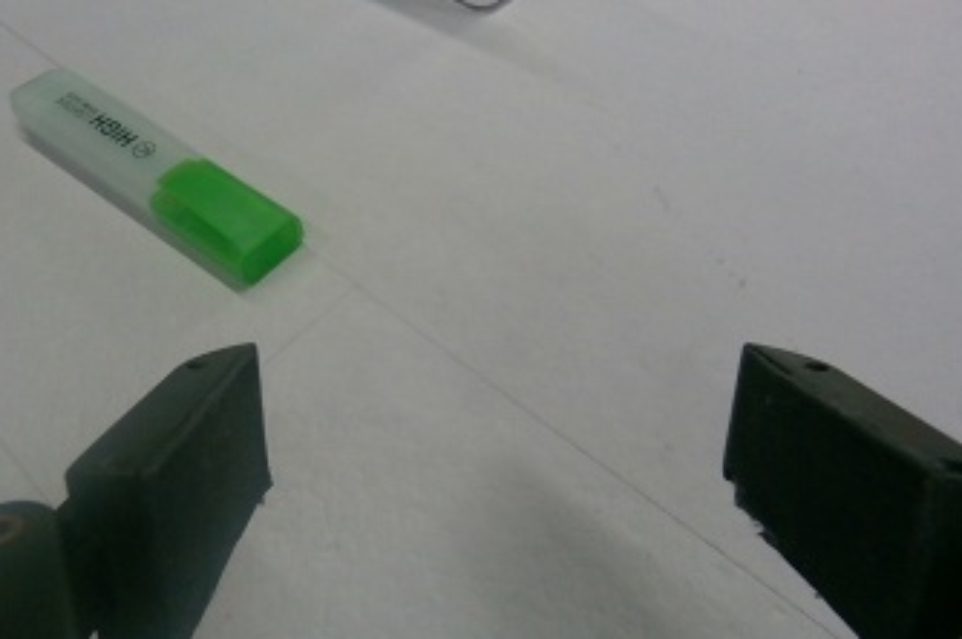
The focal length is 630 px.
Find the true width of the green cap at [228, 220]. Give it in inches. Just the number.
0.9
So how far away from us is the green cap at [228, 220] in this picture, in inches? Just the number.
6.9
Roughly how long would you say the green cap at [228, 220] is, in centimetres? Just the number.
4.3
